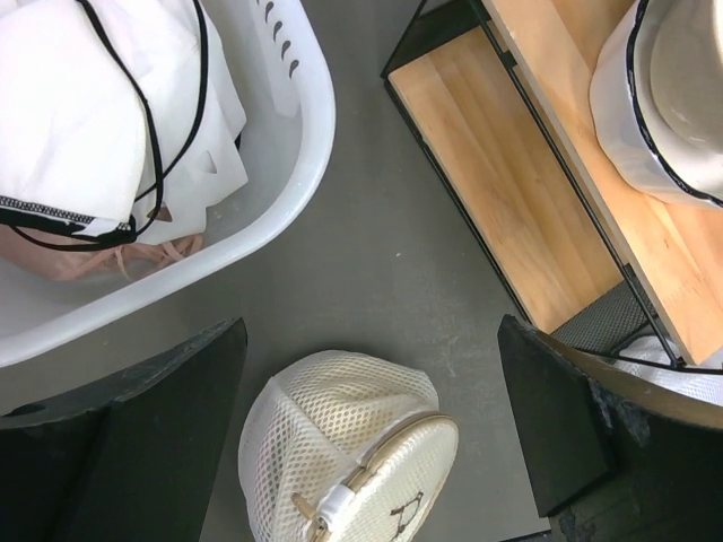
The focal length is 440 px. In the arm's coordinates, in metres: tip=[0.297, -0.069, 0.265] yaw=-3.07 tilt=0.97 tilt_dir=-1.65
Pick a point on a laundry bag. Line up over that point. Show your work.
Laundry bag: at (347, 451)
Spot straight below the gripper: (314, 315)
Gap right in the image ≈ 0.013 m
Gap up in the image ≈ -0.085 m
Image right, in the arm's axes = (cos(yaw), sin(yaw)) = (cos(-3.07), sin(-3.07)) = (-0.997, -0.072)
Image up, in the arm's axes = (-sin(yaw), cos(yaw)) = (0.072, -0.997)
Move = gap right × image right + gap up × image up = 0.013 × (-0.997, -0.072) + (-0.085) × (0.072, -0.997) = (-0.019, 0.084) m
Goal = tip + move = (0.297, -0.069) + (-0.019, 0.084) = (0.278, 0.015) m
Length of the move = √((-0.019)² + 0.084²) = 0.086 m
Already lined up (within 0.02 m)? 0.086 ≥ 0.02, so no
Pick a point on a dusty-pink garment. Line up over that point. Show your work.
Dusty-pink garment: at (46, 262)
Spot straight below the gripper: (314, 315)
Gap right in the image ≈ -0.195 m
Gap up in the image ≈ 0.039 m
Image right, in the arm's axes = (cos(yaw), sin(yaw)) = (cos(-3.07), sin(-3.07)) = (-0.997, -0.072)
Image up, in the arm's axes = (-sin(yaw), cos(yaw)) = (0.072, -0.997)
Move = gap right × image right + gap up × image up = -0.195 × (-0.997, -0.072) + 0.039 × (0.072, -0.997) = (0.197, -0.025) m
Goal = tip + move = (0.297, -0.069) + (0.197, -0.025) = (0.494, -0.094) m
Length of the move = √(0.197² + (-0.025)²) = 0.199 m
Already lined up (within 0.02 m)? 0.199 ≥ 0.02, so no
